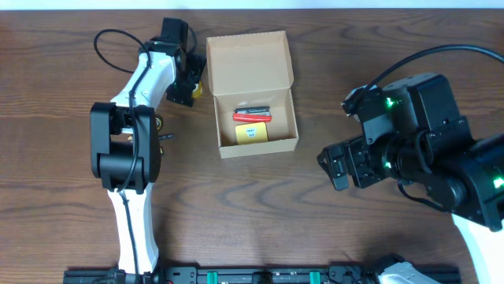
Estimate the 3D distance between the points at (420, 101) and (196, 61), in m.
0.620
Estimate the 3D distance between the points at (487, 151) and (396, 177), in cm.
13.2
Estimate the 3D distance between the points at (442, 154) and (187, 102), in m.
0.652
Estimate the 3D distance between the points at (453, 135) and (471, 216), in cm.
8.6
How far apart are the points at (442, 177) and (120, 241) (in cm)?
53.0
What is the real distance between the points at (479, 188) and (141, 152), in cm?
43.6
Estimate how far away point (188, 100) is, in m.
0.908
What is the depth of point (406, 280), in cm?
61.1
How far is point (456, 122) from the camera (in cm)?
37.6
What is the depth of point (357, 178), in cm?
48.7
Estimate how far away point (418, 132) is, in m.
0.393
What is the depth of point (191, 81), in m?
0.875
